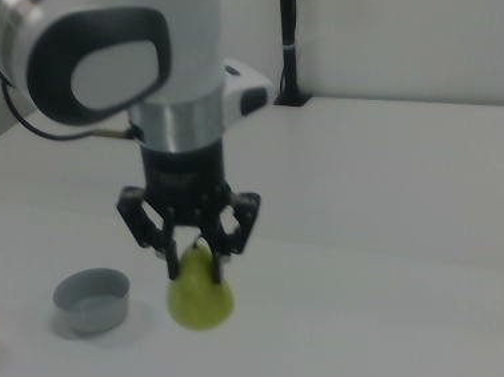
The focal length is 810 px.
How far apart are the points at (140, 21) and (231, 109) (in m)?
0.134
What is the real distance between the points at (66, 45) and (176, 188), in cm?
19.1
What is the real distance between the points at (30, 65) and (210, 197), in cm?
23.6
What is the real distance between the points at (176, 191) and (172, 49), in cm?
14.2
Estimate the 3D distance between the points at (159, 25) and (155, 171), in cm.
15.3
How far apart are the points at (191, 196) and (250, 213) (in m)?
0.063
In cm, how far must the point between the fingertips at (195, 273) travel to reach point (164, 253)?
4.5
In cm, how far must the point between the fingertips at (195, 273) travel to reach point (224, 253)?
5.1
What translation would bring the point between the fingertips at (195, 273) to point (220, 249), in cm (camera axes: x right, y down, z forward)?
2.4, -2.4, -4.7
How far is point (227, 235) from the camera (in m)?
0.796
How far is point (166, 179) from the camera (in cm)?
71.2
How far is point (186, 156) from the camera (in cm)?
69.6
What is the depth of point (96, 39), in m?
0.566
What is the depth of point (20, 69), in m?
0.582
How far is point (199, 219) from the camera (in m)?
0.758
